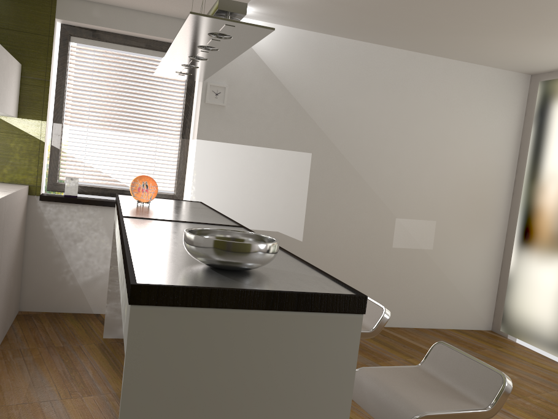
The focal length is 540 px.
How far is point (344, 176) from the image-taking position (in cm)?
526

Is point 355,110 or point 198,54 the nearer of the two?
point 198,54

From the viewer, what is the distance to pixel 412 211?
18.1 feet

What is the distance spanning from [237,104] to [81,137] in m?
1.41

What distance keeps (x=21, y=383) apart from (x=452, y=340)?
3.90 m

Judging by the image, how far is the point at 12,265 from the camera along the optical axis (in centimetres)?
404

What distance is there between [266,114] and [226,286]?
3651mm

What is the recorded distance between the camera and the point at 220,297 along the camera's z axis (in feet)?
4.70

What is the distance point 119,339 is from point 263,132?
218 cm

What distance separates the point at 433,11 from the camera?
4.07 meters

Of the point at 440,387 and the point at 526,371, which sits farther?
the point at 526,371

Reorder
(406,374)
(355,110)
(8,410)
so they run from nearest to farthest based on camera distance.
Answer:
(406,374) < (8,410) < (355,110)

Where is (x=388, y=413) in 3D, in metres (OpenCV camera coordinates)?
(0.37, 0.68, 1.83)

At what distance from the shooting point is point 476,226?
5770 millimetres

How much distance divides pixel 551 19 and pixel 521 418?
279cm

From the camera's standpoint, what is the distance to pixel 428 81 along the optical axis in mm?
5427

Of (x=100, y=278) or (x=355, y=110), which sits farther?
(x=355, y=110)

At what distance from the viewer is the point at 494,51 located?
501cm

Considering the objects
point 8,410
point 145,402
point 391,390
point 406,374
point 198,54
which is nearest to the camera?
point 145,402

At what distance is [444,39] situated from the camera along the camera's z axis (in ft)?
15.7

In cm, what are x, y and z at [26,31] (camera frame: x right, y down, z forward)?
(-206, -145, 441)

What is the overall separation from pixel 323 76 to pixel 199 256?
148 inches

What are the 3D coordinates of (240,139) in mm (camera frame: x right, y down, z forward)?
(-350, -630, 4921)
